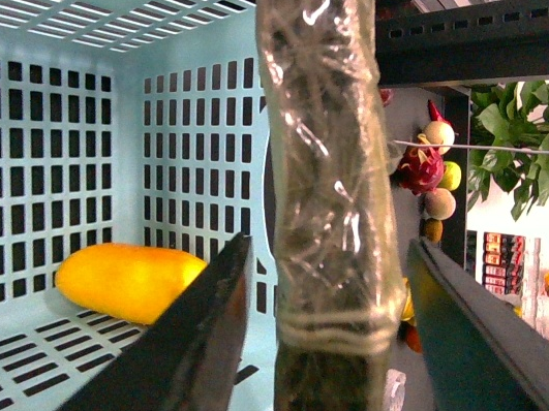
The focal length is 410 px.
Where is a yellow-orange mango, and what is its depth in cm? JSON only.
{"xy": [130, 280], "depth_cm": 30.0}
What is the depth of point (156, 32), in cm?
29.9
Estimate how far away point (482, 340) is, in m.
0.07
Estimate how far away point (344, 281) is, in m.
0.08
